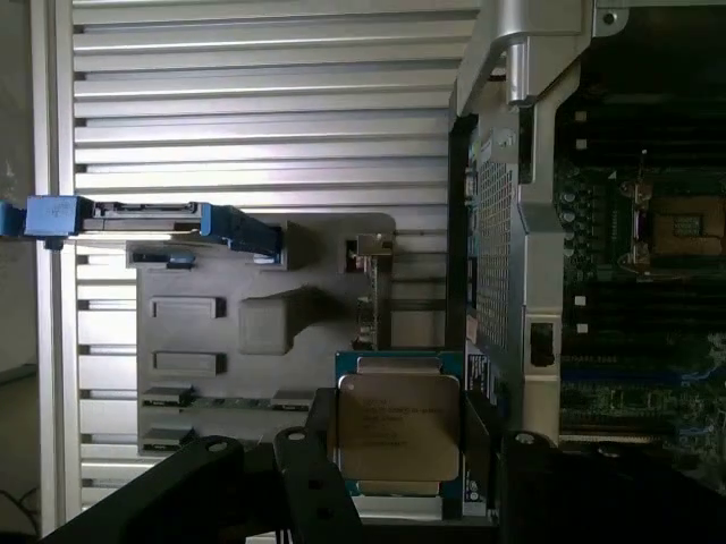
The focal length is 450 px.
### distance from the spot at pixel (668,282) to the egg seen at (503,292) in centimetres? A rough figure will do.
I don't see the egg anywhere in the frame.

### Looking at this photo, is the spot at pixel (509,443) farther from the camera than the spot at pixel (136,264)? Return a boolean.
False

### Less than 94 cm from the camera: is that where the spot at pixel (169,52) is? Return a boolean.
True

